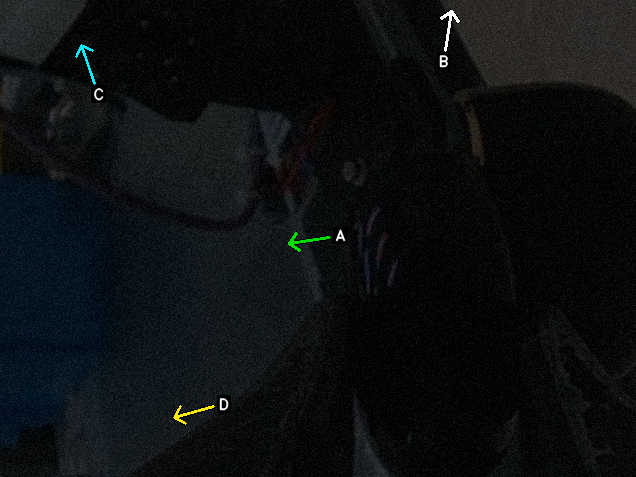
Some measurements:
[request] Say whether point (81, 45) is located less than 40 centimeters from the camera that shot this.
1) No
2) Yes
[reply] 1
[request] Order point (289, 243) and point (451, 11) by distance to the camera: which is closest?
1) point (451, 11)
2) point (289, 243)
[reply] 1
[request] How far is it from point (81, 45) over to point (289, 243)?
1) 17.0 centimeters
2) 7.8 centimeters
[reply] 1
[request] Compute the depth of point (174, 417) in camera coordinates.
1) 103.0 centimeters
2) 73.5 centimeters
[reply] 2
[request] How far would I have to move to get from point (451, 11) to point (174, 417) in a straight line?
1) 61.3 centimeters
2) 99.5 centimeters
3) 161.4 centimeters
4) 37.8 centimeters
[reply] 4
